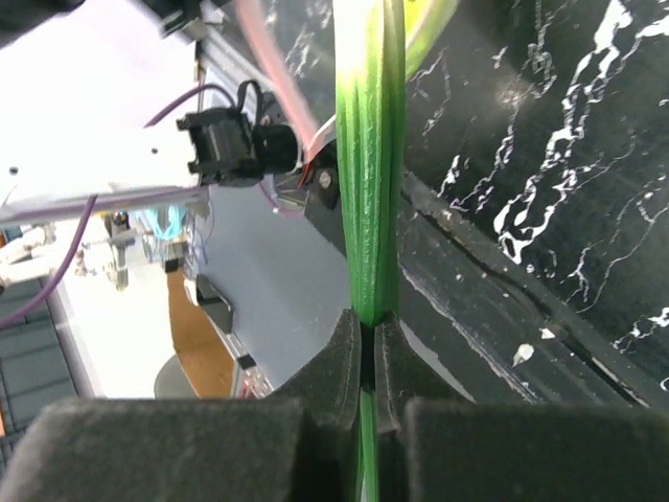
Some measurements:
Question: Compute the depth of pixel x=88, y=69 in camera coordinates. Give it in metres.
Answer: 0.710

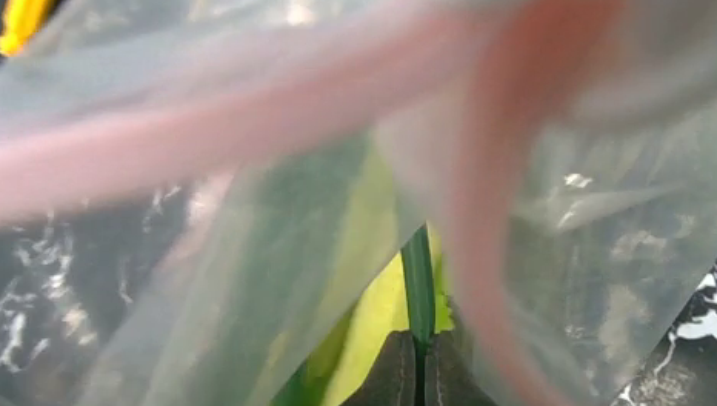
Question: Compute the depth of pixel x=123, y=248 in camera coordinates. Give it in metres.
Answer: 0.379

